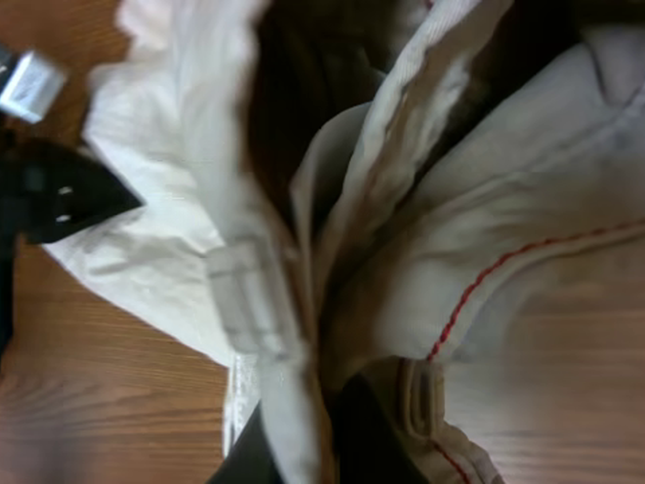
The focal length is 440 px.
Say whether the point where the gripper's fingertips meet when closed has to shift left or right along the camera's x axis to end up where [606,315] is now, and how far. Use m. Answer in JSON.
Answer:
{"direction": "right", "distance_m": 0.169}

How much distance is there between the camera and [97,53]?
36.1 cm

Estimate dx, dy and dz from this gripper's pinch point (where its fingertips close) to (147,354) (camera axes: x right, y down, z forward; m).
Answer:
(-0.158, 0.068, 0.299)

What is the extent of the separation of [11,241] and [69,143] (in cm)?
14.0

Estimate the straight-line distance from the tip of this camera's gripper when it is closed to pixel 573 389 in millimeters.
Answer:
243

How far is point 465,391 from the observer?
11.62 inches

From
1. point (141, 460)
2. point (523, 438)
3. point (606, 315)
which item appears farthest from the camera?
point (141, 460)

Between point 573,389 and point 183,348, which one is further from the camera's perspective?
point 183,348

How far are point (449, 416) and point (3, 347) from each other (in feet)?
1.499

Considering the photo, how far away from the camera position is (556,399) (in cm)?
27.5

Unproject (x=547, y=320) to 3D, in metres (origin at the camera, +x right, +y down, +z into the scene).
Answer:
(0.139, 0.049, 0.270)

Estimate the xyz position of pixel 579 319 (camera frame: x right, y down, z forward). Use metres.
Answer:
(0.155, 0.047, 0.264)

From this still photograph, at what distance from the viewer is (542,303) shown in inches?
10.62

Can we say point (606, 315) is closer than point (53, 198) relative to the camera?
Yes

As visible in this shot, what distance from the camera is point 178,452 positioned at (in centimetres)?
39.9

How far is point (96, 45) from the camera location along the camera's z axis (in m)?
0.360

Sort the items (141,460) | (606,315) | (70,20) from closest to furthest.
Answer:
(606,315), (70,20), (141,460)

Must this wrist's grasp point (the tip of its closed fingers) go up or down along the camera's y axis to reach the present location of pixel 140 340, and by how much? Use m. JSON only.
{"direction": "down", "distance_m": 0.055}

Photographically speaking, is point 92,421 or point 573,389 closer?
point 573,389

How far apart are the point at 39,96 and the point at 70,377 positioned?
295 mm

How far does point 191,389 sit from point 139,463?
0.114m

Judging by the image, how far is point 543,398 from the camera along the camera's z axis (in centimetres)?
27.8

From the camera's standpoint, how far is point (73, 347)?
1.402ft

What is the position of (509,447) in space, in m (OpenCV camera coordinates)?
(0.125, 0.136, 0.290)

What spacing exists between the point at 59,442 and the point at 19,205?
1.028 ft

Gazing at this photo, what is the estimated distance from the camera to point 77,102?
0.374m

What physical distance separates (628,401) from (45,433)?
53.7cm
